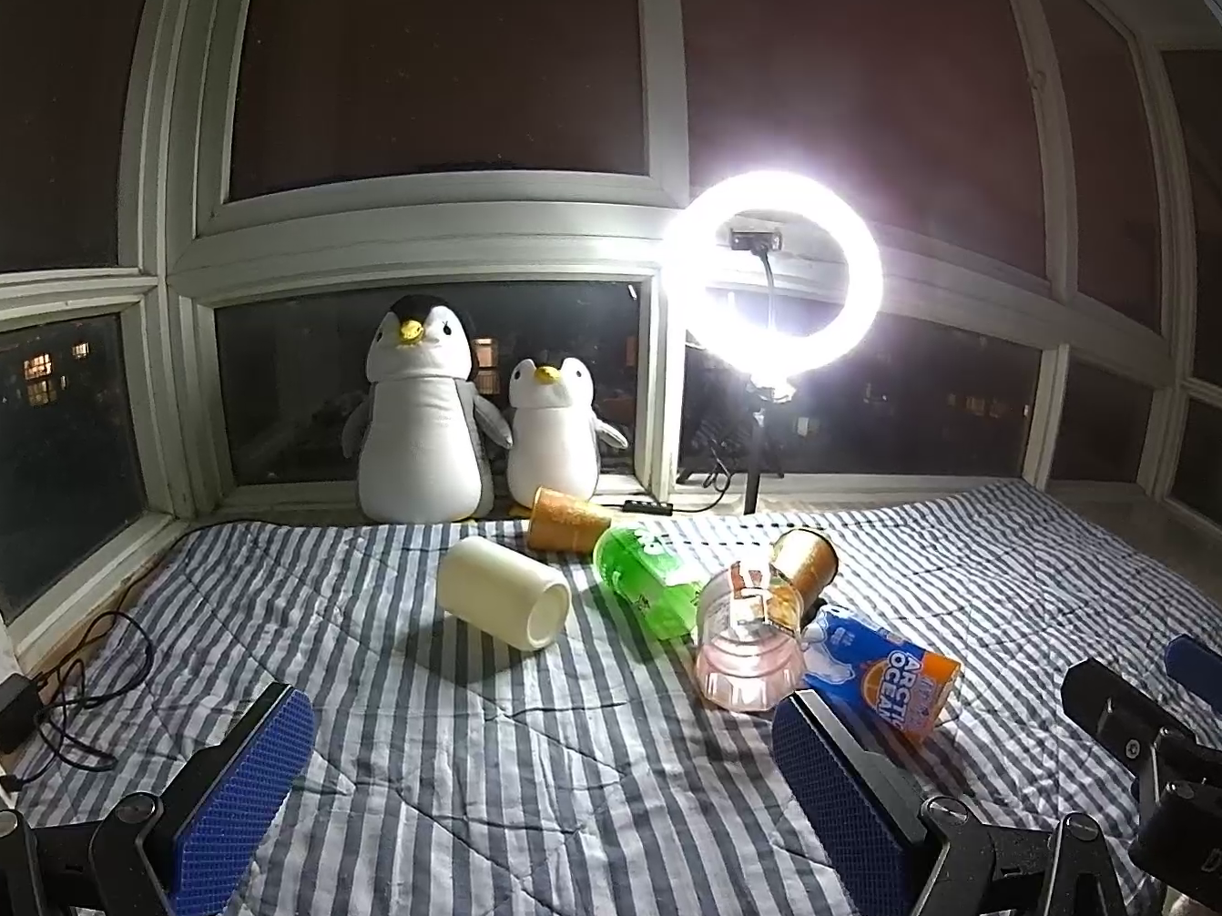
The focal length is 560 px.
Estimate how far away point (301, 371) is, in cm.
77.6
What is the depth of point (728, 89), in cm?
61.2
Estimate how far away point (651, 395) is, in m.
0.791
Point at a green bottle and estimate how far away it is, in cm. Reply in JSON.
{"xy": [634, 562], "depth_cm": 50.5}
